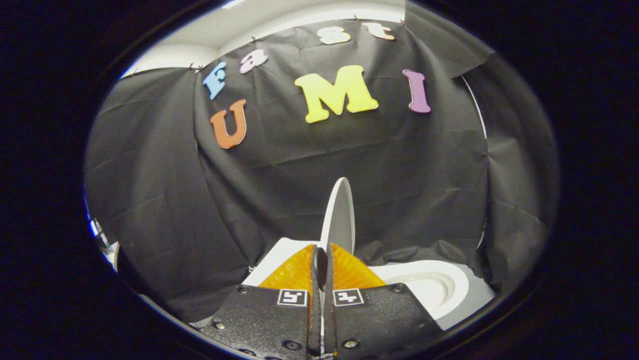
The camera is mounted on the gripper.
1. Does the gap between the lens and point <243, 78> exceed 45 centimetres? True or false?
true
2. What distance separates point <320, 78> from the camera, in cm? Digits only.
71.8
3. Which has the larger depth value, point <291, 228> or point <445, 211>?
point <291, 228>
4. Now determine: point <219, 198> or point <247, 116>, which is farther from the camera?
point <219, 198>
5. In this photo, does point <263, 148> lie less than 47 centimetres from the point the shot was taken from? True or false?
false
